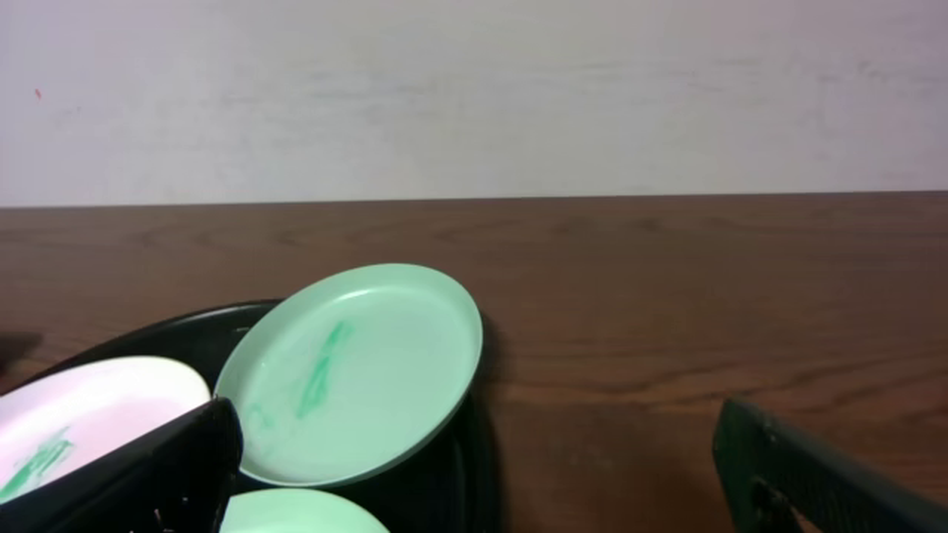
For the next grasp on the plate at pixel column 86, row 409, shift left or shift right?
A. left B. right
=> A. left
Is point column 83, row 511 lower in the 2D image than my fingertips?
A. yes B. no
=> A. yes
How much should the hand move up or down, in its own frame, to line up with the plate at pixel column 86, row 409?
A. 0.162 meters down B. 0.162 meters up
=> A. 0.162 meters down
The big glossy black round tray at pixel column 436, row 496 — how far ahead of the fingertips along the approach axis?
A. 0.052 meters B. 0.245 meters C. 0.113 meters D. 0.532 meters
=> C. 0.113 meters
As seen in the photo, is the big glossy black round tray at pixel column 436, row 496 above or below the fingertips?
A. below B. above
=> A. below
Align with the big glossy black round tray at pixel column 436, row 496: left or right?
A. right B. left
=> B. left
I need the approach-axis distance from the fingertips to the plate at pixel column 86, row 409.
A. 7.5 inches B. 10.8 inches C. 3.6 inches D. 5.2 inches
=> A. 7.5 inches
